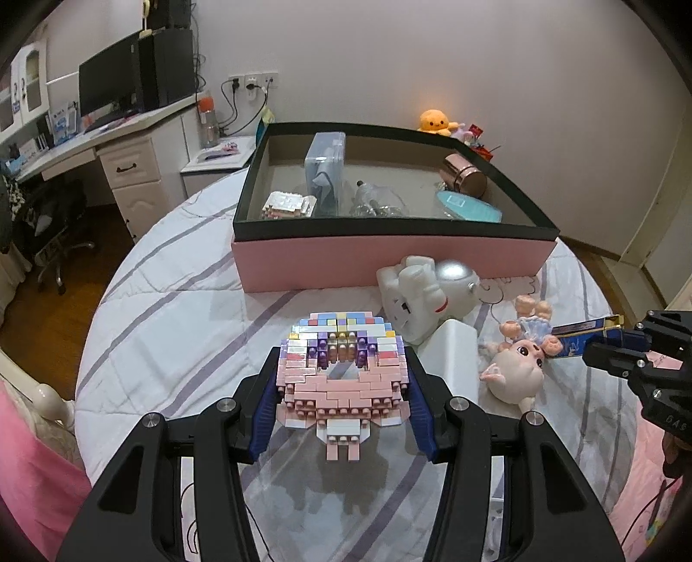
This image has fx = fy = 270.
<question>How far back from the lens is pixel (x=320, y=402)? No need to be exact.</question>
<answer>around 9 centimetres</answer>
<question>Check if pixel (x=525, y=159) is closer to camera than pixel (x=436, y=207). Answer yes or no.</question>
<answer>no</answer>
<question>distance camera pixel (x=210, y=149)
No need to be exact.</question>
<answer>around 102 centimetres</answer>
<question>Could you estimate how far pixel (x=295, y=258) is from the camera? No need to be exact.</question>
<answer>around 17 centimetres</answer>
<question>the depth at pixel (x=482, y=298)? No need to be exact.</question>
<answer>around 20 centimetres</answer>
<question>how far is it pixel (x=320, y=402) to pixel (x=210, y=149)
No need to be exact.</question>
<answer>around 130 centimetres</answer>
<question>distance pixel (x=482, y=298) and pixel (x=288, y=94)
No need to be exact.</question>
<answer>around 129 centimetres</answer>
